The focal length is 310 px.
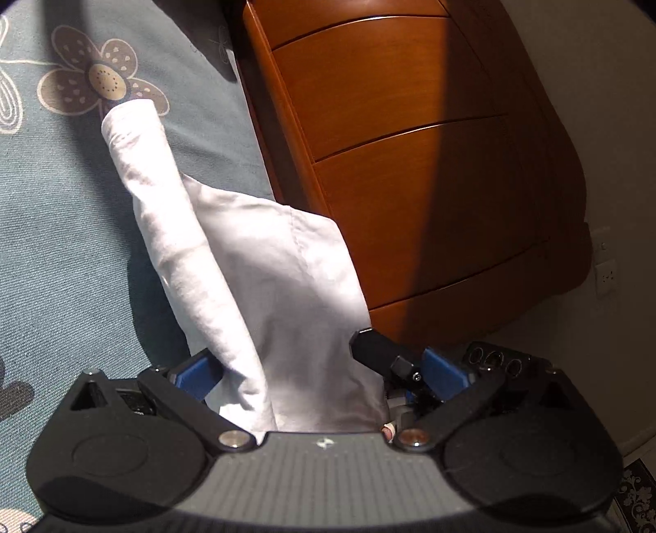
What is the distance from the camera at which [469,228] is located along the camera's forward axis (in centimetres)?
46.2

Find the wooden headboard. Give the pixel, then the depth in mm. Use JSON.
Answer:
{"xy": [409, 184], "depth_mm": 462}

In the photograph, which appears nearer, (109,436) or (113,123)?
(109,436)

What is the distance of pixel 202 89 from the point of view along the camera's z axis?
334 millimetres

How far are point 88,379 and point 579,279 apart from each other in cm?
74.3

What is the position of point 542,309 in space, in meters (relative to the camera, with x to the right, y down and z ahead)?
(0.465, 0.068, 0.543)

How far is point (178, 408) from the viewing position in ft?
0.237

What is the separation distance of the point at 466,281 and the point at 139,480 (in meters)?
0.506

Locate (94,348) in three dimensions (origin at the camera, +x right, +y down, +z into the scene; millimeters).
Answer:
(-138, 42, 142)

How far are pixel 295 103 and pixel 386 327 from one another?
41.0 centimetres

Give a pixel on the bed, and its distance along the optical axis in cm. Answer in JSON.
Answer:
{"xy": [62, 246], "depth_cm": 13.5}

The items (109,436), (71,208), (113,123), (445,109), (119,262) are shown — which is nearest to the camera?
(109,436)

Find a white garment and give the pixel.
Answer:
[262, 287]

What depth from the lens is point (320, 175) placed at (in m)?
0.479

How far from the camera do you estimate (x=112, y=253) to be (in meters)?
0.174

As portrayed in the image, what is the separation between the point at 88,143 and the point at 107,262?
0.315 ft

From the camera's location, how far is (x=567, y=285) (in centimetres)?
48.6

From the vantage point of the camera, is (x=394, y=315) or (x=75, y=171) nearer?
(x=75, y=171)

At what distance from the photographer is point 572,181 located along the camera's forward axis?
0.469 m

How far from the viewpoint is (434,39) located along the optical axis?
0.428 metres
